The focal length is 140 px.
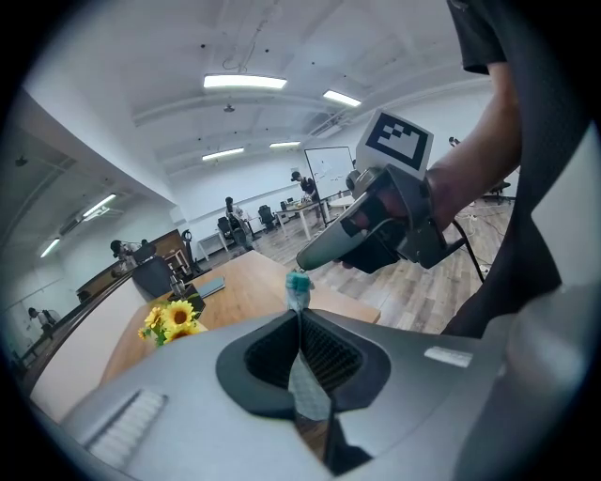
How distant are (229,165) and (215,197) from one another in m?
1.262

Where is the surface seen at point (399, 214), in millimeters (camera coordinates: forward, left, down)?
(116, -93, -23)

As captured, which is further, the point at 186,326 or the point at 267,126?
the point at 267,126

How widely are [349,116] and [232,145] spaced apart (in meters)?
3.828

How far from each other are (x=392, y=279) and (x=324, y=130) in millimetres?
5215

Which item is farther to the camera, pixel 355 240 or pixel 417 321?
pixel 417 321

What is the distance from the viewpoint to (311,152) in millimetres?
2153

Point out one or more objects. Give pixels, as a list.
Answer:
- zipper pouch (297, 287)

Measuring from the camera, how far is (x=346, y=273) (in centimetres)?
165.4

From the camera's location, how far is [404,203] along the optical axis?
0.103 metres

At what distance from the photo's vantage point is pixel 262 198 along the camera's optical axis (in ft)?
16.945

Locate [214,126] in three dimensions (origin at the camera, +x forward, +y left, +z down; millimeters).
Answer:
(2662, 2133, -2816)

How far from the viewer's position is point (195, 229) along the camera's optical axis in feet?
13.450

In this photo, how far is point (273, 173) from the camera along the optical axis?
523.6 centimetres

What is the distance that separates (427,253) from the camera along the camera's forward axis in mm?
113

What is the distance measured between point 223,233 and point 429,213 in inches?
207.39

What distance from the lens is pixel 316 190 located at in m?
2.292

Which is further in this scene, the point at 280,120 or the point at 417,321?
the point at 280,120
